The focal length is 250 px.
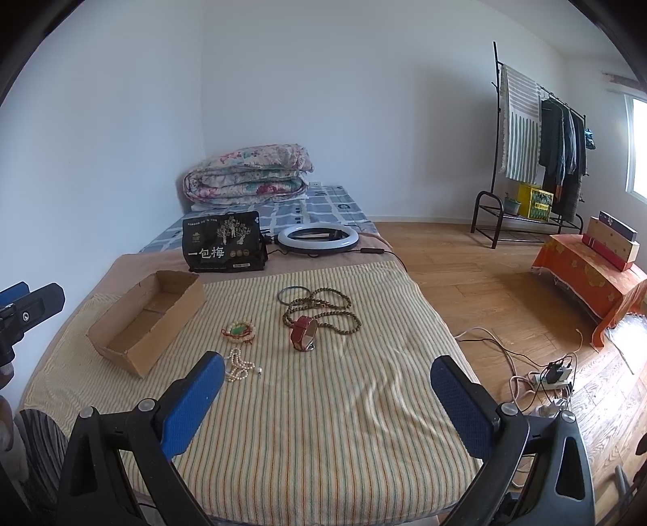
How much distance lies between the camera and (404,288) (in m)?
0.545

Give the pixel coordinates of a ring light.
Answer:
(318, 240)

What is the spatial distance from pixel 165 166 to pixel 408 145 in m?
1.673

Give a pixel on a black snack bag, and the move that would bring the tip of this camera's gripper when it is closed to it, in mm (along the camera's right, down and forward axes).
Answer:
(225, 243), offset (-267, -136, 489)

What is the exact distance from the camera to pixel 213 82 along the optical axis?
124.2 centimetres

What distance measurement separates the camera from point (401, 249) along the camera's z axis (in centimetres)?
150.9

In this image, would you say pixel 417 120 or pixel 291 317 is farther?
pixel 417 120

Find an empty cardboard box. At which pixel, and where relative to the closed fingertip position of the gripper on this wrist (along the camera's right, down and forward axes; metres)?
[146,320], offset (-0.401, 0.051, 0.317)

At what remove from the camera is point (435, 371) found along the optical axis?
0.097 metres

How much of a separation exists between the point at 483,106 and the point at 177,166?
2.387 meters

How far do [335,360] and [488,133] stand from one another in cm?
231.5

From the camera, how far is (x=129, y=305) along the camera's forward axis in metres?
0.438

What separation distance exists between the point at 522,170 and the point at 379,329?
1.969m

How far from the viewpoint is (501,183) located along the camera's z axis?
1574mm

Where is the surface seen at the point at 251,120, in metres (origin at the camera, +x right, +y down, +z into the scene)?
(-0.531, -1.149, 1.461)

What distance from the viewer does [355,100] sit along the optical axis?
1.445 m

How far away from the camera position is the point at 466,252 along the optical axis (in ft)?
4.858

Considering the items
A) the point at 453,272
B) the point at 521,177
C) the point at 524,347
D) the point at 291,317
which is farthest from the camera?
the point at 521,177

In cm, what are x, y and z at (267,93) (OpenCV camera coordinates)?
(-41.1, -133.2, 136.3)

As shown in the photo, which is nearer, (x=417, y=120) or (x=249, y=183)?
(x=249, y=183)

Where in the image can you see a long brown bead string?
(330, 303)

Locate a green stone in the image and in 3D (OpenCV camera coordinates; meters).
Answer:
(239, 330), at (-0.159, 0.092, 0.438)

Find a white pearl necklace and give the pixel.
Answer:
(239, 367)
